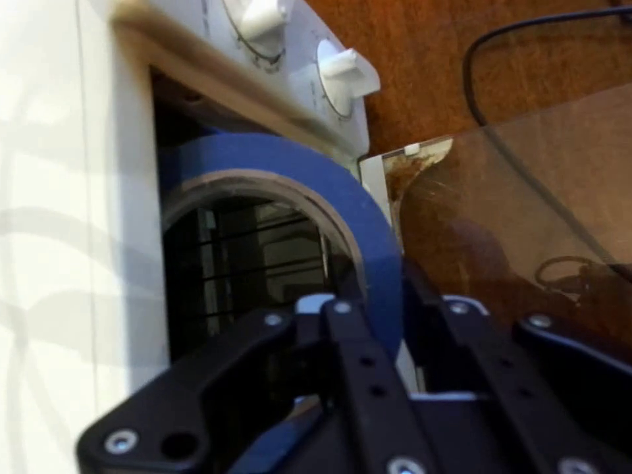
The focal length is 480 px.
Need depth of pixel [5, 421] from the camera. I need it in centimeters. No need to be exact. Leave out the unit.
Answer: 13
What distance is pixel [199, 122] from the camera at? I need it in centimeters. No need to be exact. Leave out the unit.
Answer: 18
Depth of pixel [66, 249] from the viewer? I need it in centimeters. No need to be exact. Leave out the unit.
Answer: 13
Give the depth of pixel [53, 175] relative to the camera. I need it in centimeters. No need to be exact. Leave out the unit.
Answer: 13
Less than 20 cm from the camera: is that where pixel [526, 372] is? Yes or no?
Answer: Yes.
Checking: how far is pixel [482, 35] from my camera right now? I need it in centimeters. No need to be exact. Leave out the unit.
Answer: 29
